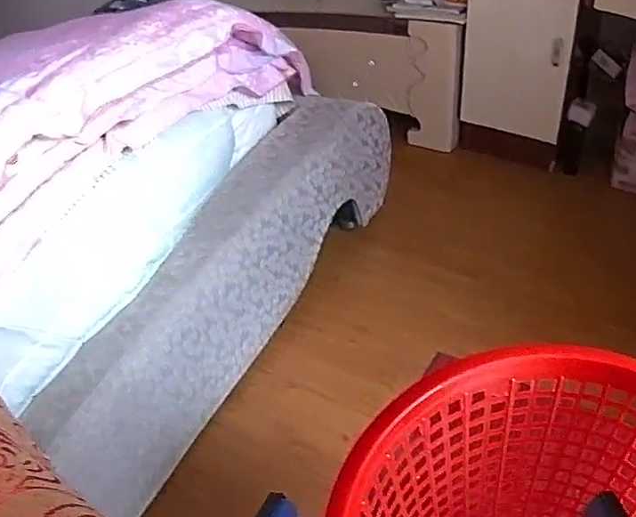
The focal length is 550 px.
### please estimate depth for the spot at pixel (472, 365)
24.7 cm.

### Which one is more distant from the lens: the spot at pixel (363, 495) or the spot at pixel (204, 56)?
The spot at pixel (204, 56).

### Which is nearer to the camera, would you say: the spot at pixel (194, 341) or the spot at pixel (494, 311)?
The spot at pixel (194, 341).

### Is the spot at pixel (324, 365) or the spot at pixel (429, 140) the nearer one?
The spot at pixel (324, 365).

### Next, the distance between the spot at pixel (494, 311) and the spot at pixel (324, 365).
34.9 cm.

